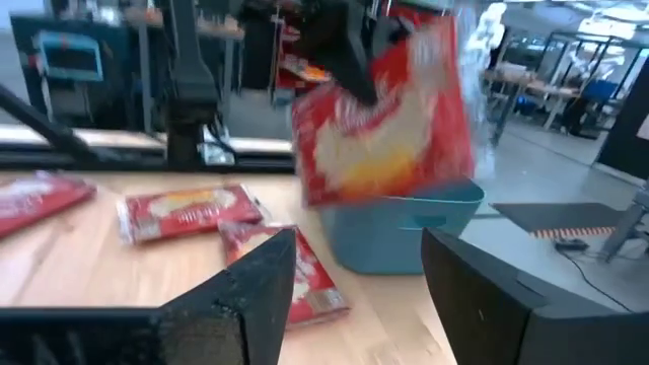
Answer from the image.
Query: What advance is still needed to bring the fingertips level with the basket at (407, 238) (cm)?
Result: 22.5 cm
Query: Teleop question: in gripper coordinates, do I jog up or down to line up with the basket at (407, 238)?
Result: down
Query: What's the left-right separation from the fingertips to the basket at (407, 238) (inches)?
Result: 3.1 in right
